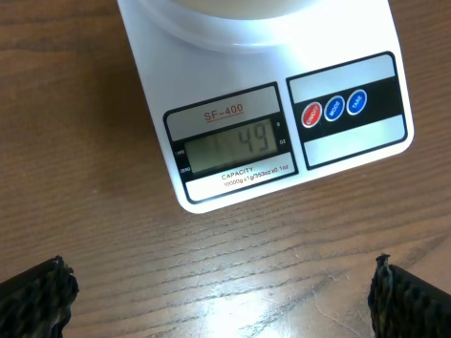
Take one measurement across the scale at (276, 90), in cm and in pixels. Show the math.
Real span ≈ 14.8 cm
Edge pixels: (150, 110), (399, 47)
Span in pixels = sqrt((399 - 150)^2 + (110 - 47)^2) = 257 px
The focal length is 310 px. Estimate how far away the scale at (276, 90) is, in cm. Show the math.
Depth = focal length * real span / span in pixels = 310 * 14.8 / 257 = 17.9 cm
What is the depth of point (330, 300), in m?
0.202
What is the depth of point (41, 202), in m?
0.185
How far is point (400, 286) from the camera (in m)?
0.081
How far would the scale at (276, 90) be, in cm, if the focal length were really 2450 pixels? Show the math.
Depth = focal length * real span / span in pixels = 2450 * 14.8 / 257 = 141.1 cm
